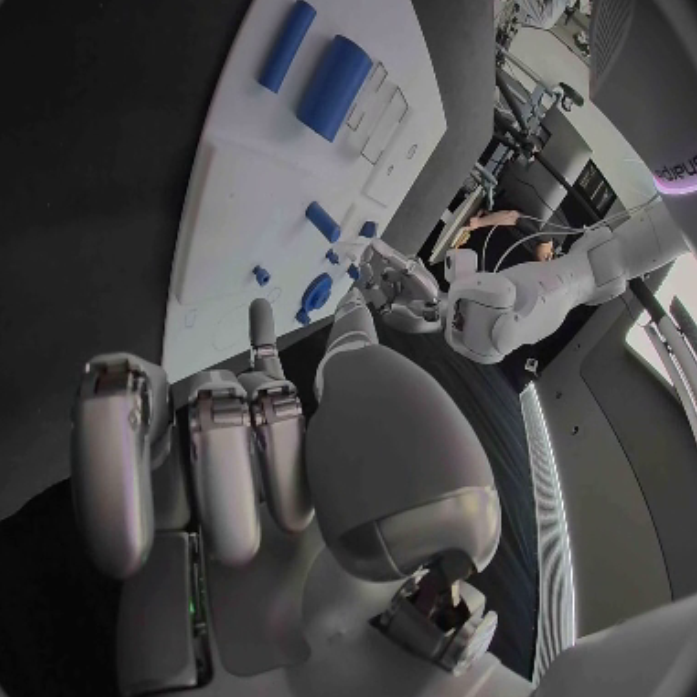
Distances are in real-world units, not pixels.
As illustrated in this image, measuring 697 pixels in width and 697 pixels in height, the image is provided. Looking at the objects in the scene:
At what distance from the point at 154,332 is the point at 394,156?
12.48 inches

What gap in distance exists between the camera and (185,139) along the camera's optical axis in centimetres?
11.5

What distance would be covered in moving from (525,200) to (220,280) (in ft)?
6.15

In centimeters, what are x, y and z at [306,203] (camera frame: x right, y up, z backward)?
(-3.9, 11.1, -21.8)

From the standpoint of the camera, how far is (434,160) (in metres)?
0.41

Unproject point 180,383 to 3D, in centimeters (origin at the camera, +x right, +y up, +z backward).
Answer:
(-19.6, -3.3, -24.6)

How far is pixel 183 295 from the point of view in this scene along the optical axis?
163 millimetres

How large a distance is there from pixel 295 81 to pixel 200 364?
0.25 m

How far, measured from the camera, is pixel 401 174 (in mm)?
331

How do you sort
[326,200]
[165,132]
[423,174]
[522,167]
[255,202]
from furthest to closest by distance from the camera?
[522,167], [423,174], [326,200], [255,202], [165,132]

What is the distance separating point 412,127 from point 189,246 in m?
0.28

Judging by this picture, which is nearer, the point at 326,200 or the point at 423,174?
the point at 326,200

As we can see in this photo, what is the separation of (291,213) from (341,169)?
6.8cm

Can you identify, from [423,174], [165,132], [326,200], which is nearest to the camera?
[165,132]

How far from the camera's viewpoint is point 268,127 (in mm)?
143

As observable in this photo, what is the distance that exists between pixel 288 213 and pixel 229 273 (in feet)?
0.22

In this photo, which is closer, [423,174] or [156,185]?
[156,185]

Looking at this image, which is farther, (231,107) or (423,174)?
(423,174)

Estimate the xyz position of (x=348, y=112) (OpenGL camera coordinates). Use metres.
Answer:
(0.004, 0.161, -0.175)

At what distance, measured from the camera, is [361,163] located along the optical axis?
0.800 feet

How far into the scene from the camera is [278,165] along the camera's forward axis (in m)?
0.16

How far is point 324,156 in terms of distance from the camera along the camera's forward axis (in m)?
0.20

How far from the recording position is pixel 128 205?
0.357 feet
